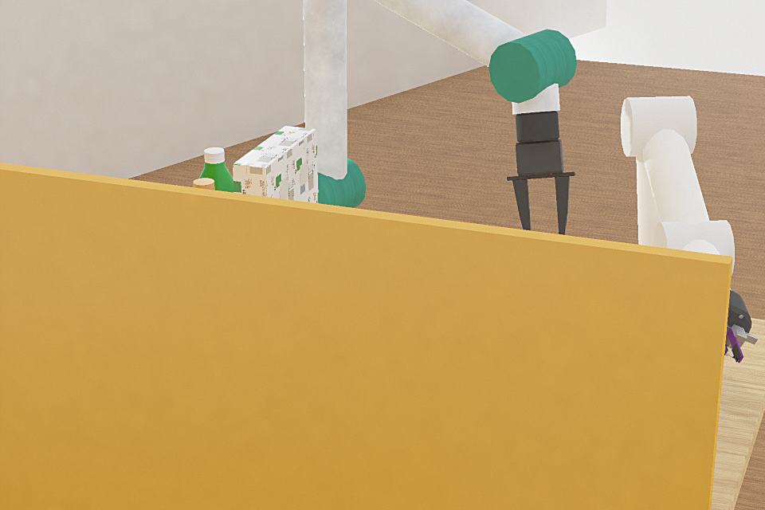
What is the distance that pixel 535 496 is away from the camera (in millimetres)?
1632

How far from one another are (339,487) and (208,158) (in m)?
0.69

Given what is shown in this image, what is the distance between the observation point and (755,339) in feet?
6.26

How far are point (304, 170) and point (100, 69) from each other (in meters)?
2.97

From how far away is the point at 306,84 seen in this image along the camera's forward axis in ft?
7.96

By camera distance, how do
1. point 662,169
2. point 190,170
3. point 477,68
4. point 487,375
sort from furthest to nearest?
point 477,68
point 190,170
point 662,169
point 487,375

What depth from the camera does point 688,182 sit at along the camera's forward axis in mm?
2106

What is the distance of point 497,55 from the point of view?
2206 millimetres

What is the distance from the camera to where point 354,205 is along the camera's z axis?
2530 millimetres

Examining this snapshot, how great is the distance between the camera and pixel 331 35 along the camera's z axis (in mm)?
2377

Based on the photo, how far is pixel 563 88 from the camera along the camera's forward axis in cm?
626.9

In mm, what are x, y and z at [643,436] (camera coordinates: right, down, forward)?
(273, 190, 1557)

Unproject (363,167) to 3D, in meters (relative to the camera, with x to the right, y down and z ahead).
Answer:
(-0.067, -0.314, 5.356)

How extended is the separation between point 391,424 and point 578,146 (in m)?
4.00

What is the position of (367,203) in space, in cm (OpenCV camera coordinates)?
(-5.0, -17.3, 501.5)

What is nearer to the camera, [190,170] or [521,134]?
[521,134]

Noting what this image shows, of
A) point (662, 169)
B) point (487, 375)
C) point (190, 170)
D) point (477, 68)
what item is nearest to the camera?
point (487, 375)

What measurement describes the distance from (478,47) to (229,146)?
344.3 cm

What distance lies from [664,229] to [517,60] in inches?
13.40

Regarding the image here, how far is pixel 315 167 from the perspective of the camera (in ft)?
7.56

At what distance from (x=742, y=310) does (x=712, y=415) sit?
41.0 centimetres

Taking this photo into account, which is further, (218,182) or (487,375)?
(218,182)

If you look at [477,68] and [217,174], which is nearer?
[217,174]
